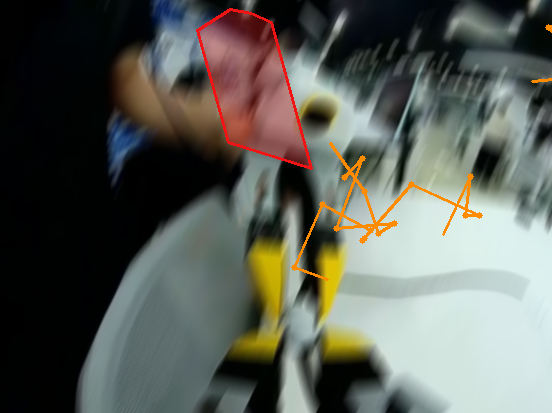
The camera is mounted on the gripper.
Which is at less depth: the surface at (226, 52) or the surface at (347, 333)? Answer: The surface at (347, 333).
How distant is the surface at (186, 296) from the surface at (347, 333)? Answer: Roughly 23 cm.
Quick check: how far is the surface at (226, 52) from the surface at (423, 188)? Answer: Roughly 300 cm.
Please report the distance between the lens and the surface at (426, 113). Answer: Roughly 408 cm.
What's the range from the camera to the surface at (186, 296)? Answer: Roughly 24 cm.
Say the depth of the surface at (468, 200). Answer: Roughly 51 cm.
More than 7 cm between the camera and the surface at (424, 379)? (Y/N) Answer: Y.
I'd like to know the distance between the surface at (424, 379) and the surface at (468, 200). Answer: Roughly 63 cm.
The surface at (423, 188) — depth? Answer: Roughly 217 cm.
